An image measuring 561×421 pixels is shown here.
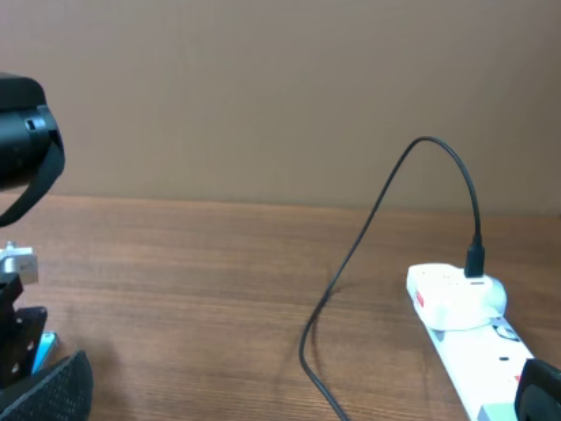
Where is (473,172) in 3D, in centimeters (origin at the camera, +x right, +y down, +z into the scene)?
(26.9, -5.3, 60.1)

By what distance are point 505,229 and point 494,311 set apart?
265mm

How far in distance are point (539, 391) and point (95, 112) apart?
0.659 meters

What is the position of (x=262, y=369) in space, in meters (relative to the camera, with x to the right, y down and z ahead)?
(-0.014, 0.127, 0.351)

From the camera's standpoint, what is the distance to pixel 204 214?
62.6cm

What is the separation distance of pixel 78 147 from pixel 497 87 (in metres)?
0.589

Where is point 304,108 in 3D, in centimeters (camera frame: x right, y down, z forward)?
(3.3, -13.7, 59.5)

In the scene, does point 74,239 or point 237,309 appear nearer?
point 237,309

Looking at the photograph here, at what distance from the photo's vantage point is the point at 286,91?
1.935 feet

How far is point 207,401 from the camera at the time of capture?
324 mm

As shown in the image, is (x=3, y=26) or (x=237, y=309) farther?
(x=3, y=26)

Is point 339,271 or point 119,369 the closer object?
point 119,369

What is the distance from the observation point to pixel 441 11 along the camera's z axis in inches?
20.55

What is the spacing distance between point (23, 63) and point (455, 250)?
0.623 m

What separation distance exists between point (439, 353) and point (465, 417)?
0.209 ft

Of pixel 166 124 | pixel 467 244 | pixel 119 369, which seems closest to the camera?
pixel 119 369

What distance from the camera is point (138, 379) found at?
0.345 metres

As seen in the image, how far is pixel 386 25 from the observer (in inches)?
21.17

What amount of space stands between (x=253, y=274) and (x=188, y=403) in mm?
179

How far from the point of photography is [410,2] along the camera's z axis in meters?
0.523

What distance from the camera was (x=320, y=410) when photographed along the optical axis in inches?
12.31

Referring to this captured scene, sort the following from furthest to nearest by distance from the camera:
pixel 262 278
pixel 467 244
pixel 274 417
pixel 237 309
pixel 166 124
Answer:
pixel 166 124, pixel 467 244, pixel 262 278, pixel 237 309, pixel 274 417

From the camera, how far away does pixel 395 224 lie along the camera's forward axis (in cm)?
59.1
